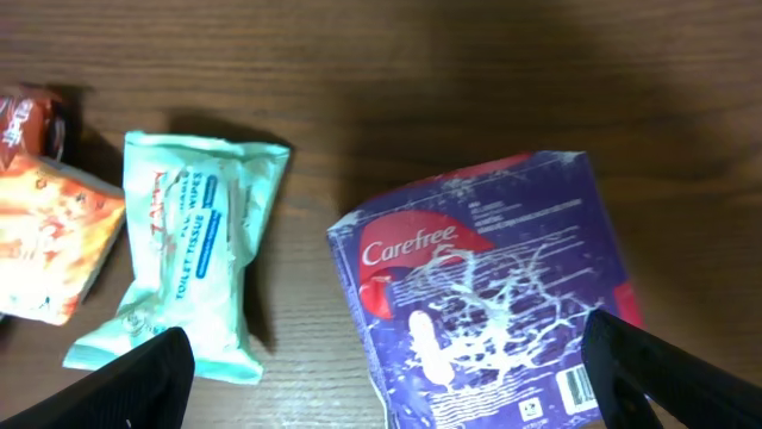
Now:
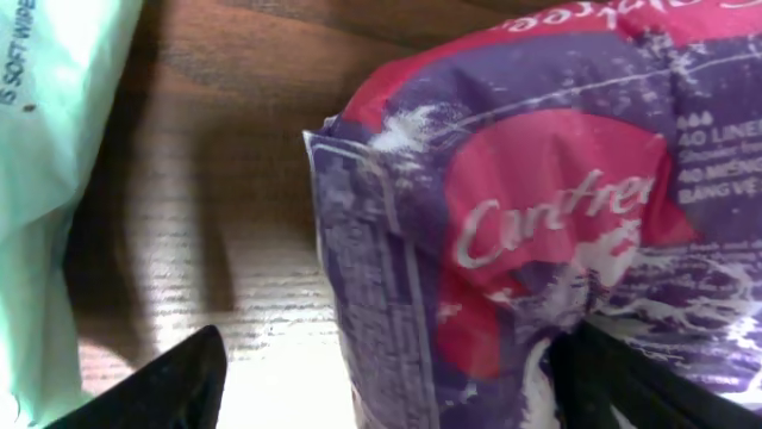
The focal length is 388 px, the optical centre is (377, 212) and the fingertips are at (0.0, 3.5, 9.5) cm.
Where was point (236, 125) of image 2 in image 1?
[313, 227]
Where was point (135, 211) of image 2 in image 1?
[268, 267]
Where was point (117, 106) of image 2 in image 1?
[268, 222]
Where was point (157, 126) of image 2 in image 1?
[280, 230]
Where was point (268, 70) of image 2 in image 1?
[329, 201]
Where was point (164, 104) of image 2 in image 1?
[283, 220]
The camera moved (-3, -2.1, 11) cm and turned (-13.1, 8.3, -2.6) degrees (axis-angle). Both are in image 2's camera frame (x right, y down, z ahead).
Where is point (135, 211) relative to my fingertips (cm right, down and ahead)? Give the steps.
In image 1: (268, 267)
Lens distortion: small
Corrected for the turn = (268, 267) rotated by (13.1, -8.3, 2.6) degrees = (204, 172)
Shift in x = 204 - 135 = 69 px
Pixels from centre = 204 - 377 = -173 px
Depth = (focal length * move right - pixels from centre * move ahead) / shift = (388 * (-3) - (-173) * 11) / 69 = (-1164 - (-1903)) / 69 = 739 / 69 = 10.7 cm
Right of the camera = (x - centre x) * depth / focal length = (135 - 377) * 10.7 / 388 = -6.7 cm
Down from the camera = (y - centre y) * depth / focal length = (211 - 212) * 10.7 / 388 = 0.0 cm
From the fingertips = (right, down, depth) - fingertips = (-6.7, 0.0, 10.7) - (0.0, 3.5, 9.5) = (-6.7, -3.5, 1.2) cm
Would closing now pinch that exact spot? no
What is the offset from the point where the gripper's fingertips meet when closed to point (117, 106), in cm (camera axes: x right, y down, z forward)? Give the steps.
In image 1: (268, 222)
Lens distortion: small
Corrected for the turn = (268, 222) rotated by (13.1, -8.3, 2.6) degrees = (203, 123)
Shift in x = 203 - 117 = 86 px
Pixels from centre = 203 - 377 = -174 px
Depth = (focal length * move right - pixels from centre * move ahead) / shift = (388 * (-3) - (-174) * 11) / 86 = (-1164 - (-1914)) / 86 = 750 / 86 = 8.7 cm
Right of the camera = (x - centre x) * depth / focal length = (117 - 377) * 8.7 / 388 = -5.8 cm
Down from the camera = (y - centre y) * depth / focal length = (106 - 212) * 8.7 / 388 = -2.4 cm
From the fingertips = (right, down, depth) - fingertips = (-5.8, -2.4, 8.7) - (0.0, 3.5, 9.5) = (-5.8, -5.9, -0.8) cm
Would closing now pinch that exact spot? no
